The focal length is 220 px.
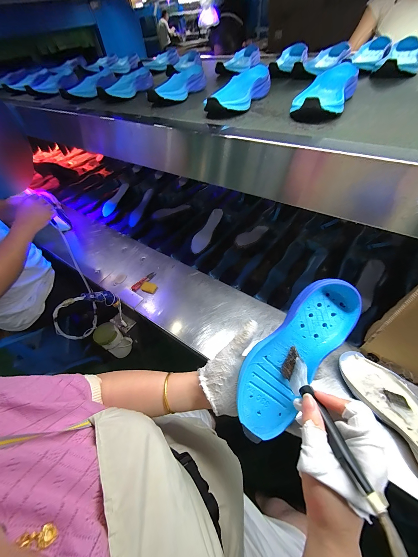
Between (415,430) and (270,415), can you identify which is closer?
(270,415)

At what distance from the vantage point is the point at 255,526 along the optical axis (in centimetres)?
45.6

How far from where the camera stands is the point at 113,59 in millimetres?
1146

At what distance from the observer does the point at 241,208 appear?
108.8cm

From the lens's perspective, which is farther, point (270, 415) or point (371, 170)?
point (371, 170)

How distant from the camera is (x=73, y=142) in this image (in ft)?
2.397

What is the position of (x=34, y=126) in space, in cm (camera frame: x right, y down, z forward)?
(-61.2, -52.8, 80.0)

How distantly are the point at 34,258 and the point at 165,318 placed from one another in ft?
2.058

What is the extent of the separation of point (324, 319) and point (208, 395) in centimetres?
19.8

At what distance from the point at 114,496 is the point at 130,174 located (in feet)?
5.331

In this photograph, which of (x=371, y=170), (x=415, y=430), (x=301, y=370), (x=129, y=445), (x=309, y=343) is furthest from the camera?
(x=371, y=170)

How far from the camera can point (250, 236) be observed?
2.737 feet

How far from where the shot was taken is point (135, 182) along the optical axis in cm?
138.3

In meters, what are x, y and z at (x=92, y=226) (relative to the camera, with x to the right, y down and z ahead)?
(-0.531, -0.235, 1.018)

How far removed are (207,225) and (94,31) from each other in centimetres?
143.2

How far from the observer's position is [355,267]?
2.480ft

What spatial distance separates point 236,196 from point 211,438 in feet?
3.327

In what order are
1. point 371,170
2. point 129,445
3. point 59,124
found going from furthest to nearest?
point 59,124 → point 371,170 → point 129,445

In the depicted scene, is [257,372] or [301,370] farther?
[257,372]

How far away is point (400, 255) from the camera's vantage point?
0.820 metres

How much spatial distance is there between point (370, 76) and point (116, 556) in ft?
3.180

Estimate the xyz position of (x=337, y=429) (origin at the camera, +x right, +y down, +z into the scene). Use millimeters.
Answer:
(130, 153, 214)

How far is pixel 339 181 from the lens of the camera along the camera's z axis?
2.121ft
